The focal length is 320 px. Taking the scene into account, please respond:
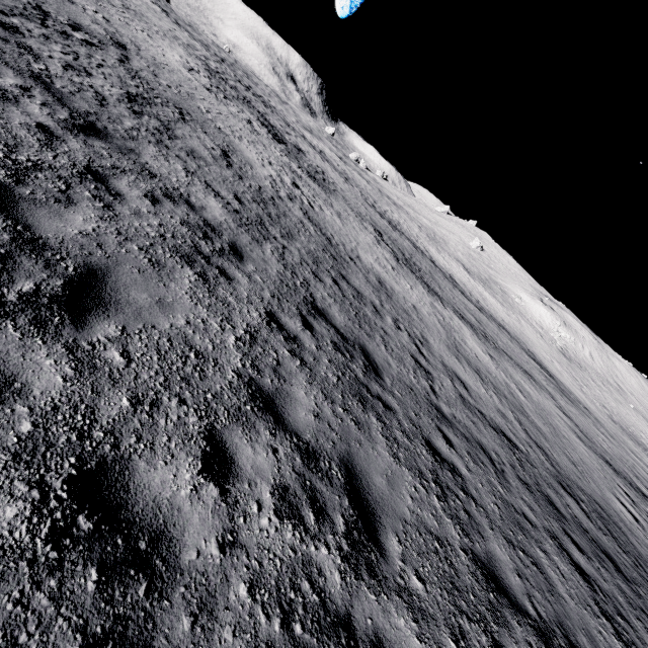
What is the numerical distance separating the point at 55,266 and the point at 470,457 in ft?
27.4

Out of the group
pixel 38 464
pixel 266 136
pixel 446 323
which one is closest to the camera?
pixel 38 464

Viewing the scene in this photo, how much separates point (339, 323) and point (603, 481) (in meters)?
16.3

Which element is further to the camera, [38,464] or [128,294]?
[128,294]

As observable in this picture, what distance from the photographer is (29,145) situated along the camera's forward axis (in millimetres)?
5223

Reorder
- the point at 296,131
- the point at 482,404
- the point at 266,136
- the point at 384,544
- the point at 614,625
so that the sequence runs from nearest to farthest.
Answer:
1. the point at 384,544
2. the point at 614,625
3. the point at 482,404
4. the point at 266,136
5. the point at 296,131

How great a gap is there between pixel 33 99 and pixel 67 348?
6817 mm

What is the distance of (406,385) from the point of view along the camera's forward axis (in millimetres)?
8328

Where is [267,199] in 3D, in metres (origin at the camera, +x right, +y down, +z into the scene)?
(-2.21, -4.87, 12.72)

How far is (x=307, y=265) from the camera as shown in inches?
400

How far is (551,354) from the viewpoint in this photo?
4503 cm

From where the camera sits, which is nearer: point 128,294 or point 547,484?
point 128,294

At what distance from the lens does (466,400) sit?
35.1 feet

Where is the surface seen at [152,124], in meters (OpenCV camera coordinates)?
(-5.49, -6.40, 10.37)

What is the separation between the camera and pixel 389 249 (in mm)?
23938

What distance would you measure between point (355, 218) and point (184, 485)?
78.0 ft

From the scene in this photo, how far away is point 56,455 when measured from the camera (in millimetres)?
2373

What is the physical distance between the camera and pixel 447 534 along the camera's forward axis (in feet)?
15.5

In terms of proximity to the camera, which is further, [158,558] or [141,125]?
[141,125]

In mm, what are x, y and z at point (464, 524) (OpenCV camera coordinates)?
(2247, 3220, 5191)

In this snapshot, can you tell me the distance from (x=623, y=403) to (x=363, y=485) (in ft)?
210

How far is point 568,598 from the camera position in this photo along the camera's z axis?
5.55 metres

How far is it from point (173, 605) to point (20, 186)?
5276 millimetres
